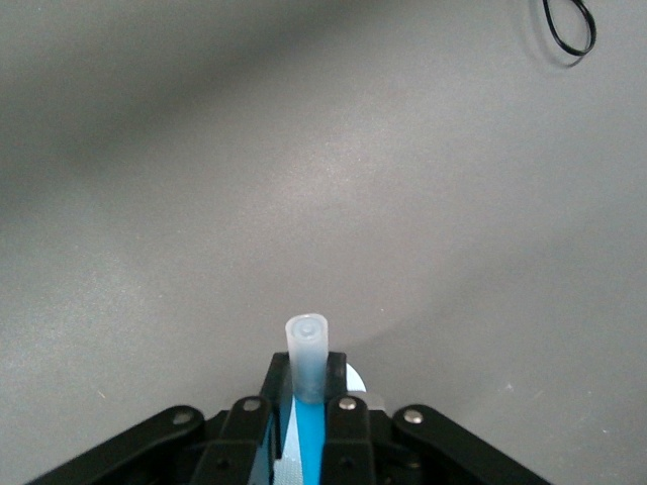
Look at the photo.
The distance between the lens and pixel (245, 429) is 10.5 centimeters.
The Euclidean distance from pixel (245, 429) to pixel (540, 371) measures 28.2 centimeters.
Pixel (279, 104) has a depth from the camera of 30.5 centimeters.
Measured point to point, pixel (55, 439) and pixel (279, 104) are 29.8 centimeters apart.
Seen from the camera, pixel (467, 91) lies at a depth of 31.5 centimeters.
